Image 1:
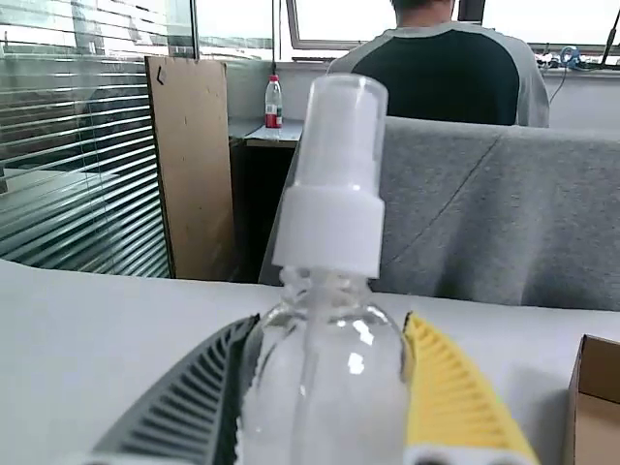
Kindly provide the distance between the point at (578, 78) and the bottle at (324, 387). 1891 mm
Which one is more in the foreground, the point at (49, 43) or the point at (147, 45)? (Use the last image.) the point at (49, 43)
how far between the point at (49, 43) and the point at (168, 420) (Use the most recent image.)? 796 mm
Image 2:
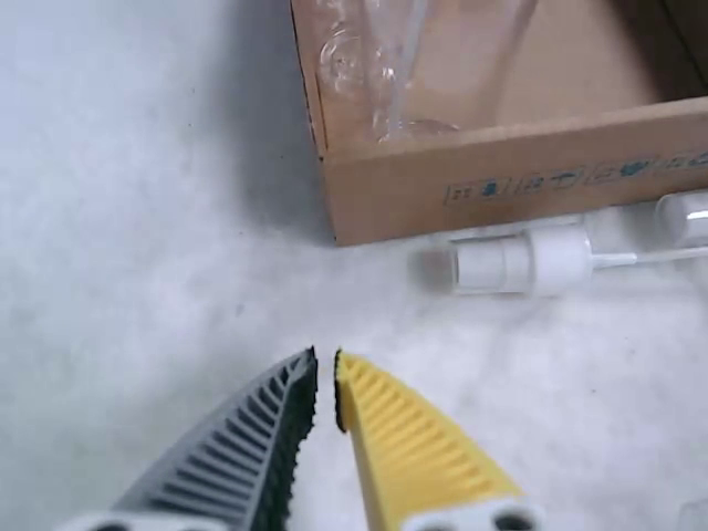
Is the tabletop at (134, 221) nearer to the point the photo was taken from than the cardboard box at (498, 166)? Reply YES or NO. NO
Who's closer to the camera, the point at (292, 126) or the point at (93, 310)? the point at (93, 310)
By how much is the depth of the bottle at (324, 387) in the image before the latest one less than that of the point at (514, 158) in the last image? 50 mm
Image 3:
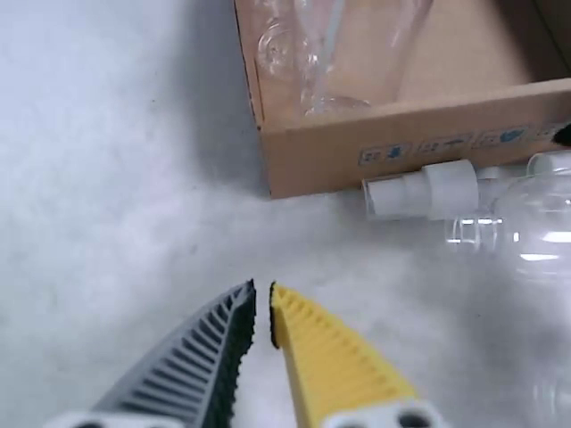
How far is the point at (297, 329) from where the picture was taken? 109 mm
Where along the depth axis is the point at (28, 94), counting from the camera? 193 mm
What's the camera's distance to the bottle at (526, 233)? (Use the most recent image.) 173 mm
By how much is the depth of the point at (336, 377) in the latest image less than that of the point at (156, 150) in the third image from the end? 809 mm
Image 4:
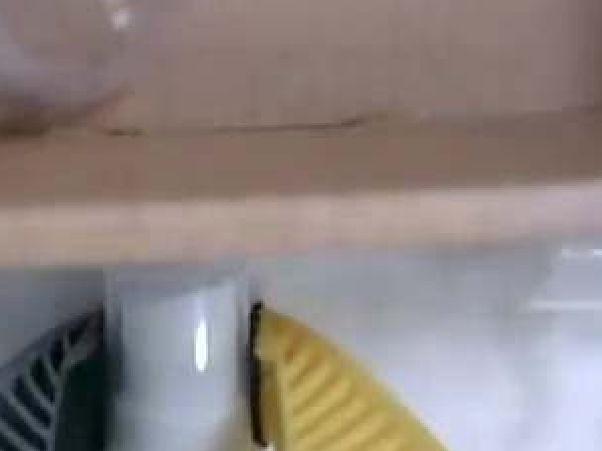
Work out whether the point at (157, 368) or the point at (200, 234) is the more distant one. the point at (157, 368)
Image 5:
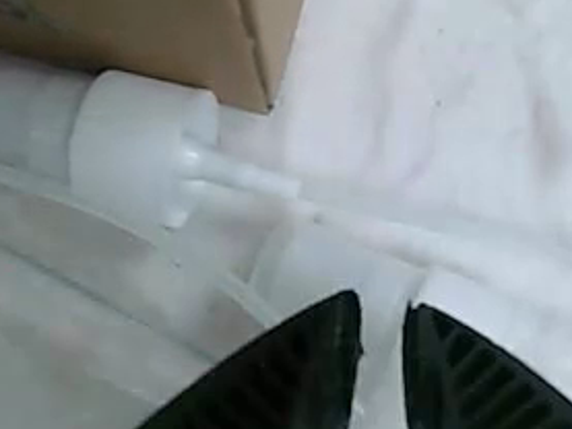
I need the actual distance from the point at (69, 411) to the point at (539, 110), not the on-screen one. 100 mm
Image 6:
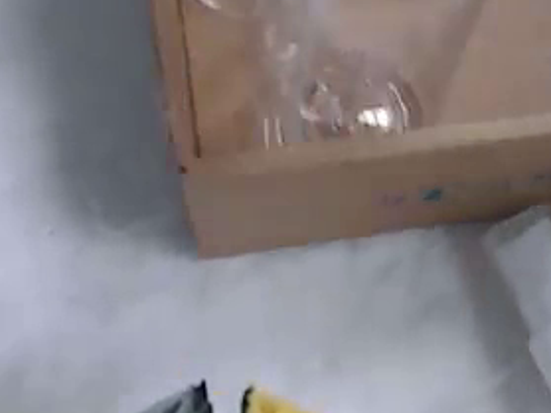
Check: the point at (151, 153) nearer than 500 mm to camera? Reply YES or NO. YES
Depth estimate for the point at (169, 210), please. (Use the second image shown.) 180 mm
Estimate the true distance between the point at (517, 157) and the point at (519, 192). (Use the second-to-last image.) 7 mm
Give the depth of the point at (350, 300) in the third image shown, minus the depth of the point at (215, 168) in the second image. -25 mm
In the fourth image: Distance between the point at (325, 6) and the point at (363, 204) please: 63 mm
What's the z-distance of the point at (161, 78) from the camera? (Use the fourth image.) 125 mm
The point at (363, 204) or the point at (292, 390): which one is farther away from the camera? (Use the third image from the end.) the point at (292, 390)
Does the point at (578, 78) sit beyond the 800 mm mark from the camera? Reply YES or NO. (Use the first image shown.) YES
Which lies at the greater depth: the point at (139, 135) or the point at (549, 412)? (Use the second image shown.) the point at (139, 135)
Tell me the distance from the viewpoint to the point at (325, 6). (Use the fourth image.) 130 mm
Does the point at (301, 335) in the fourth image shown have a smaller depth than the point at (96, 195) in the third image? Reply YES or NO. YES
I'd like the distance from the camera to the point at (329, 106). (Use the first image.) 104 mm
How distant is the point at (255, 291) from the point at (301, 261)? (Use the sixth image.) 13 mm
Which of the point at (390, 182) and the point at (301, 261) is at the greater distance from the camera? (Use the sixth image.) the point at (301, 261)
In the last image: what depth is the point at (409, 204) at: 188 mm
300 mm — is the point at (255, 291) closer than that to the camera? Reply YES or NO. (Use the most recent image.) YES
